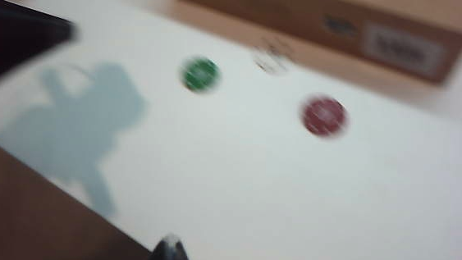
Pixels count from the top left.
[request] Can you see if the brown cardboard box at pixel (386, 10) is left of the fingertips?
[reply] no
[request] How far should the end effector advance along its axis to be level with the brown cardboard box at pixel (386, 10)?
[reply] 23.0 centimeters
